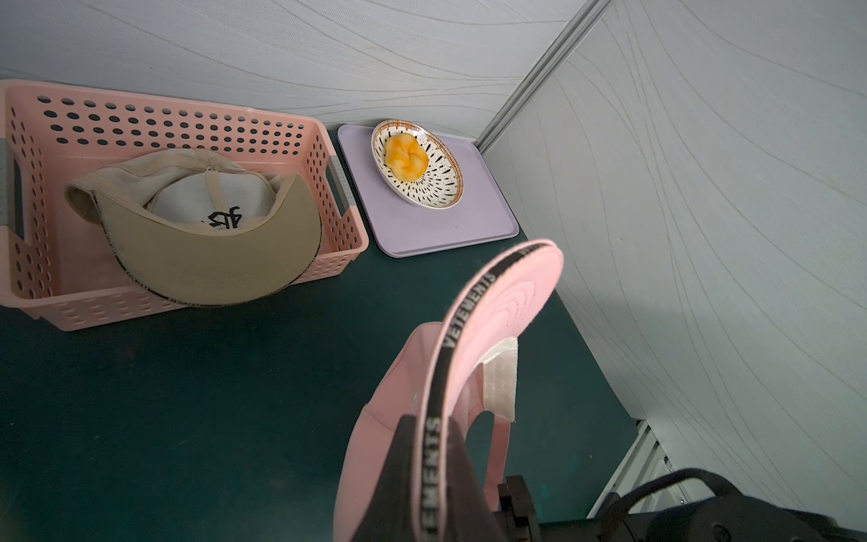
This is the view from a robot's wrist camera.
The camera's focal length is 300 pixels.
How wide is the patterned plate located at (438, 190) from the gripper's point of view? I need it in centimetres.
20.3
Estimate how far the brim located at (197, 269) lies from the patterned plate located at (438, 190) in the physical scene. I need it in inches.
17.3
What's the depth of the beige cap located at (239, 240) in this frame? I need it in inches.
12.0
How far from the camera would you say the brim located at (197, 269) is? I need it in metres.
0.266
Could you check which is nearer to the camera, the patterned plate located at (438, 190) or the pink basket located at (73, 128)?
pink basket
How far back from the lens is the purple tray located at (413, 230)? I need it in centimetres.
54.7
